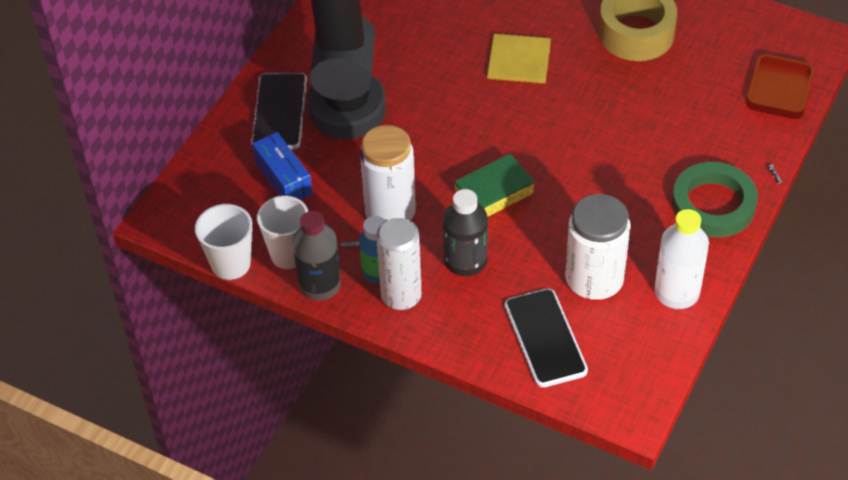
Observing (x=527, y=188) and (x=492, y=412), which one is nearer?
(x=527, y=188)

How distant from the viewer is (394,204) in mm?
2218

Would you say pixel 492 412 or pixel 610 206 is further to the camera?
pixel 492 412

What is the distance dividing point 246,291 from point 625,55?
2.198 feet

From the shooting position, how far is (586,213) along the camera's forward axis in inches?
82.72

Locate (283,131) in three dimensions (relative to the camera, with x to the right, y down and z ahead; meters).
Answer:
(-0.199, -0.154, 2.368)

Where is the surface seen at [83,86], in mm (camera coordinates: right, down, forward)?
(-422, -190, 2069)

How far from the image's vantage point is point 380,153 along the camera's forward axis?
2.159 metres

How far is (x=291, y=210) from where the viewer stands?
7.245 ft

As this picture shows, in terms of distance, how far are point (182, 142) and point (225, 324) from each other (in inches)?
18.25

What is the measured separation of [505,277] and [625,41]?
43.9cm

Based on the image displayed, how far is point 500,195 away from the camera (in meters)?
2.261

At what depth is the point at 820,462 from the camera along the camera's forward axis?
120.84 inches

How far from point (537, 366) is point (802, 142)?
540mm

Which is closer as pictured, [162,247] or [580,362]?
[580,362]

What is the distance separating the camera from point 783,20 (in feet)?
8.172

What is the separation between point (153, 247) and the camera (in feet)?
7.401
